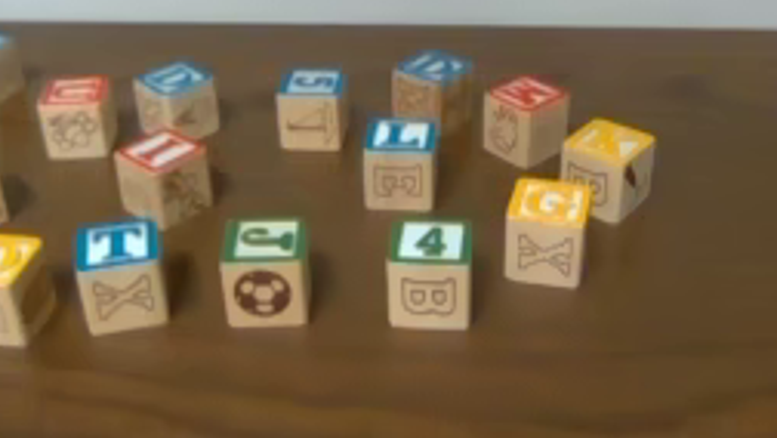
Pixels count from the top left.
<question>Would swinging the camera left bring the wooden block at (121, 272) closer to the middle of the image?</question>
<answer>yes</answer>
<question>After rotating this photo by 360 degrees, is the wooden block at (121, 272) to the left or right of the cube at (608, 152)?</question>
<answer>left</answer>
